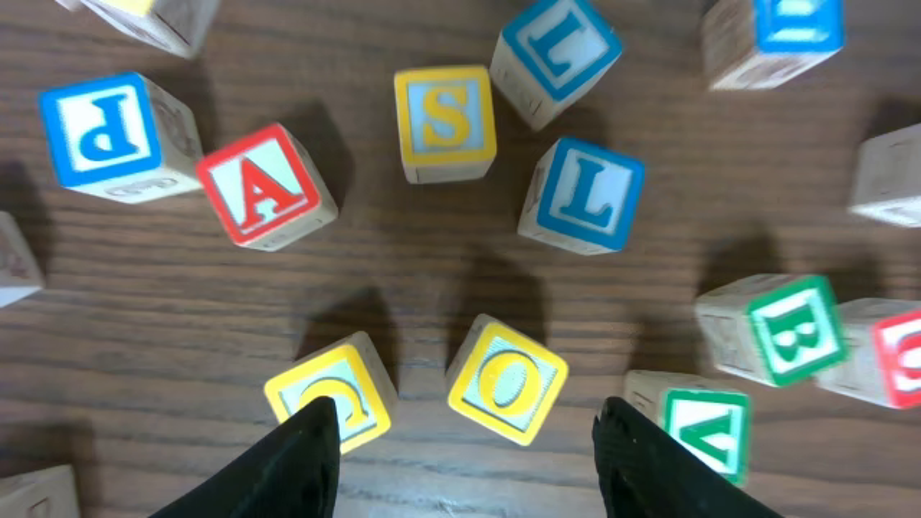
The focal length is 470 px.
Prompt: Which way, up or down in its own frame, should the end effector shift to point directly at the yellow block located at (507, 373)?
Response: down

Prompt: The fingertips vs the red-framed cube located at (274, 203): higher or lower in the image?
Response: Lower.

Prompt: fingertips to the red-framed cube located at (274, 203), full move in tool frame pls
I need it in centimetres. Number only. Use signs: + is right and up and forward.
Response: -5.6, 2.6, 6.3

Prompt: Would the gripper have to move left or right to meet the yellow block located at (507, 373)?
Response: right

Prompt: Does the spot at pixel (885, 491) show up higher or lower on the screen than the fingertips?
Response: Lower.

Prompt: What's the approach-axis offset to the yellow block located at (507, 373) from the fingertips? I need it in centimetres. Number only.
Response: 4.3

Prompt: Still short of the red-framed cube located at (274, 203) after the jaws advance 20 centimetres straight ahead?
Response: No.

